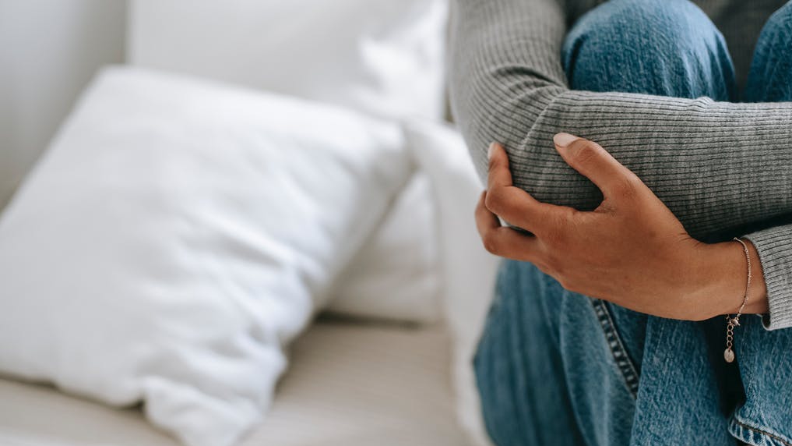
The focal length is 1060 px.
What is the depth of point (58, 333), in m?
0.75
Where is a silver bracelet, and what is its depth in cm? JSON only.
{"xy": [737, 317], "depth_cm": 57.4}
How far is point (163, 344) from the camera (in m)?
0.75
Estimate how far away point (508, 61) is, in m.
0.63
